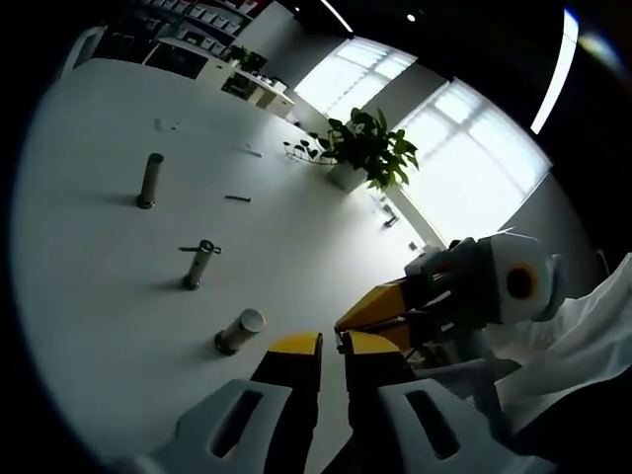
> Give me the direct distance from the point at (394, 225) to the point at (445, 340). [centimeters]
110.1 centimeters
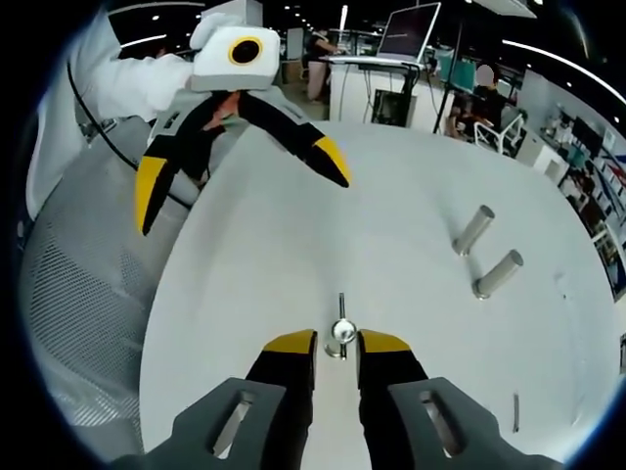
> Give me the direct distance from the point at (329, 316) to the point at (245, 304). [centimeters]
7.5 centimeters
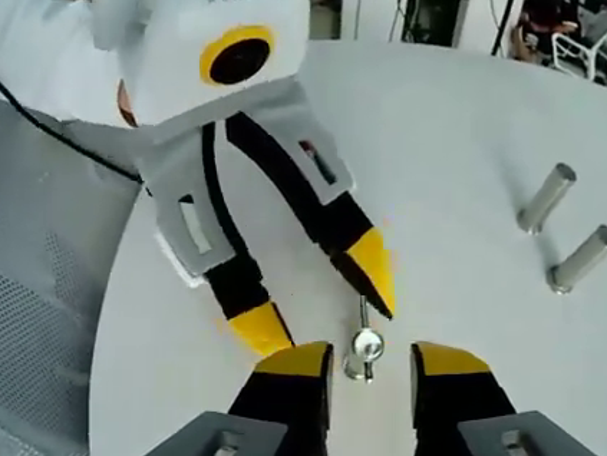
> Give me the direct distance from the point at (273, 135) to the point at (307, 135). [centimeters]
1.7 centimeters
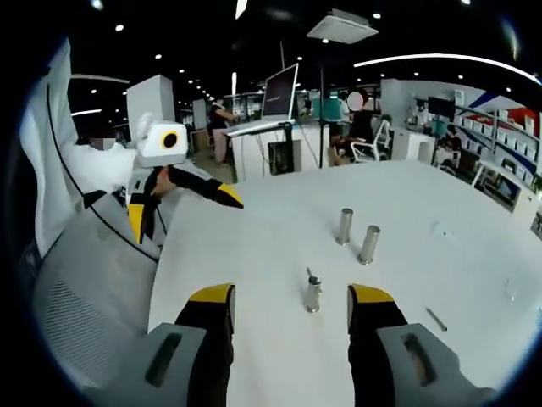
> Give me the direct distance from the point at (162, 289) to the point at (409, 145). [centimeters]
356.4 centimeters
